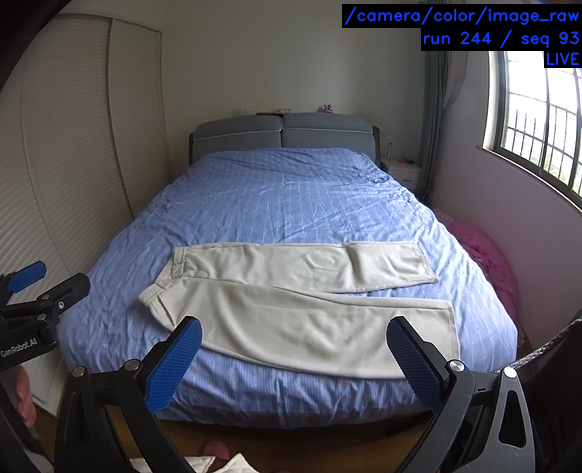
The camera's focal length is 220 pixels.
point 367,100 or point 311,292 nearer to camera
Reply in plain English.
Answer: Pretty sure it's point 311,292.
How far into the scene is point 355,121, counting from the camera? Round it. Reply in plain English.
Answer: About 1.9 m from the camera.
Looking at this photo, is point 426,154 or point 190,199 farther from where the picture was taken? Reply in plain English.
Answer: Point 426,154 sits farther back.
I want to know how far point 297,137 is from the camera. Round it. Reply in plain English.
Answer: Close to 1.9 m.
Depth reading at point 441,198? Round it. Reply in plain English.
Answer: 1.9 m from the camera.
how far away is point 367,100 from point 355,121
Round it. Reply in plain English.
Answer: Close to 0.4 m.
